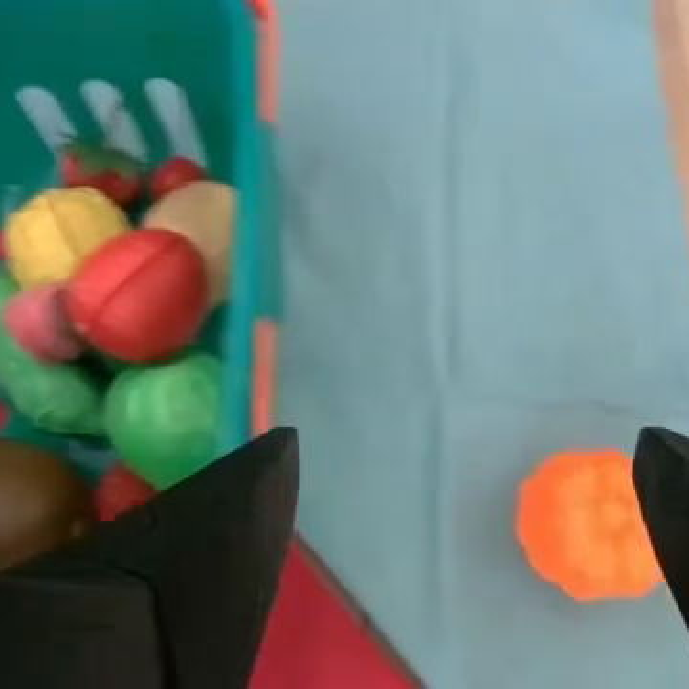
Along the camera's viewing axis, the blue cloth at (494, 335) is 265 millimeters out.
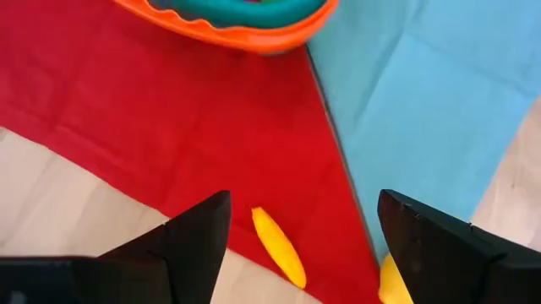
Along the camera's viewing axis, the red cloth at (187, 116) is 226 millimeters out.
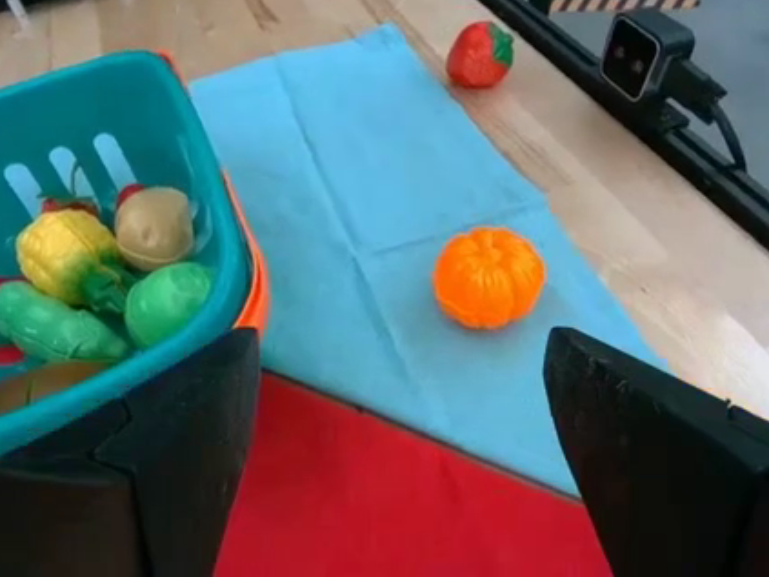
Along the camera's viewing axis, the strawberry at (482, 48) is 405 millimeters out.
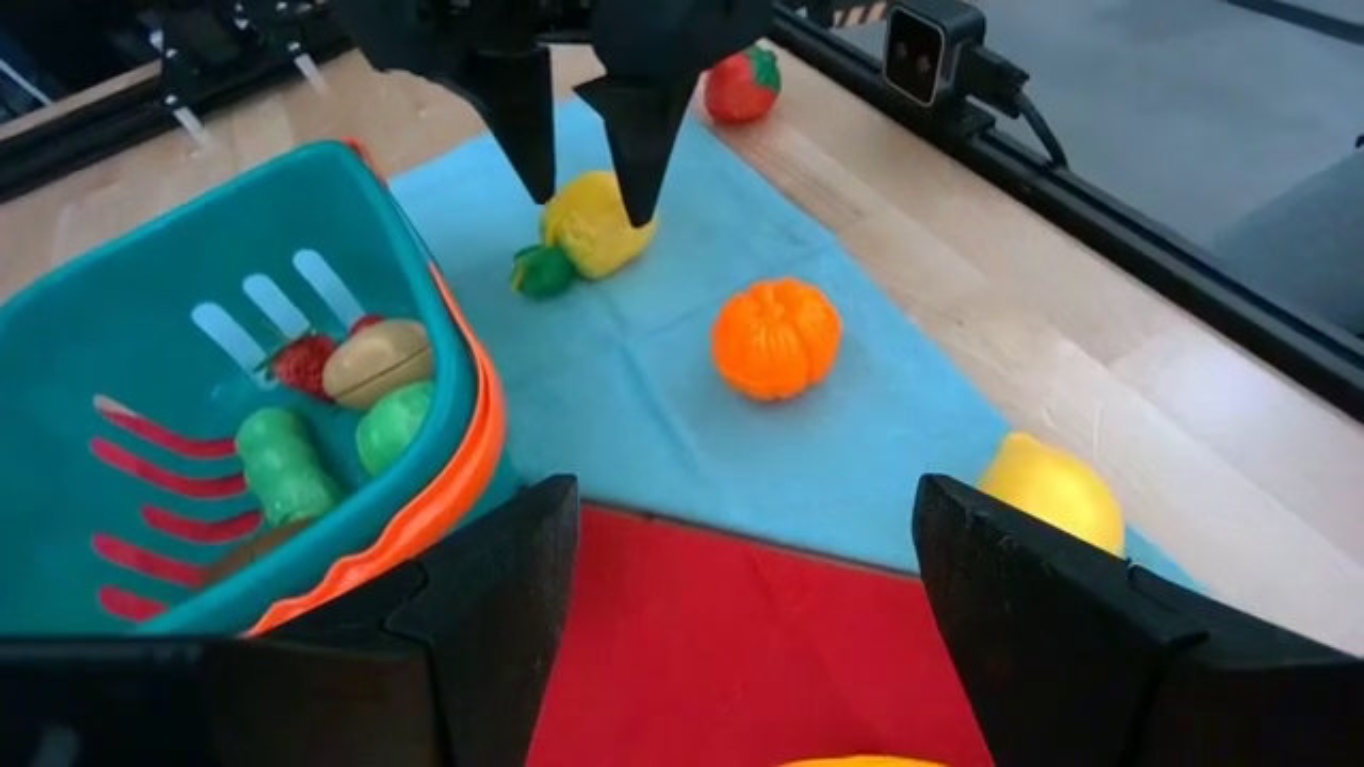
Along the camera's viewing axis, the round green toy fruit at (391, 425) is 265 millimeters out.
